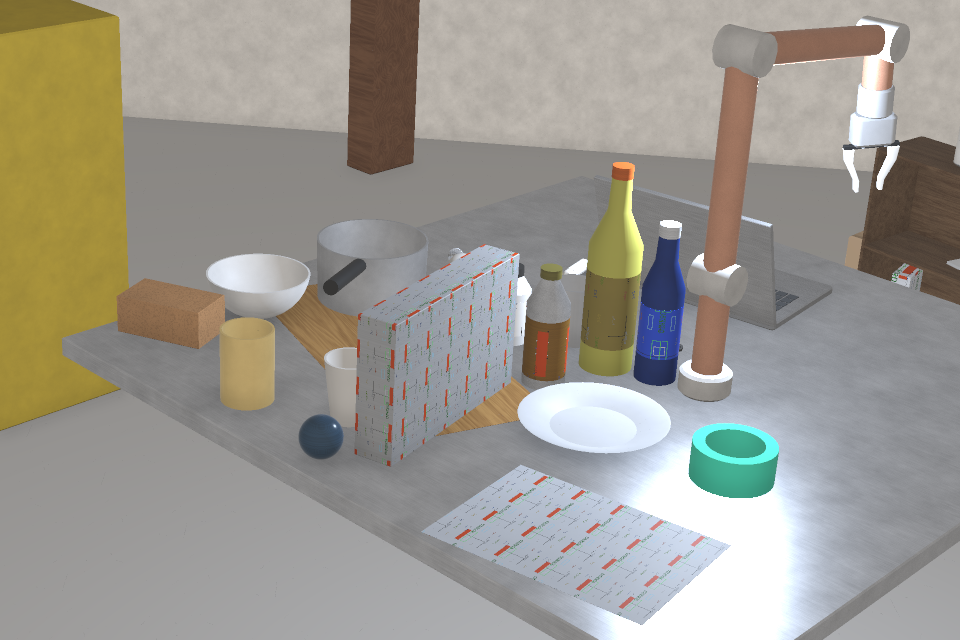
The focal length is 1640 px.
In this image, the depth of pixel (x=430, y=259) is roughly 2.7 metres.
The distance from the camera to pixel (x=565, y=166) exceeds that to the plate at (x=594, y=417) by 3.1 metres.
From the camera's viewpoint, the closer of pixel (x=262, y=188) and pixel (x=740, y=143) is pixel (x=740, y=143).
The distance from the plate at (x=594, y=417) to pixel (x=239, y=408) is 0.5 metres.
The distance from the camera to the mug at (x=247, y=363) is 2.1 metres.
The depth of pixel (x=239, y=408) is 2.2 metres.
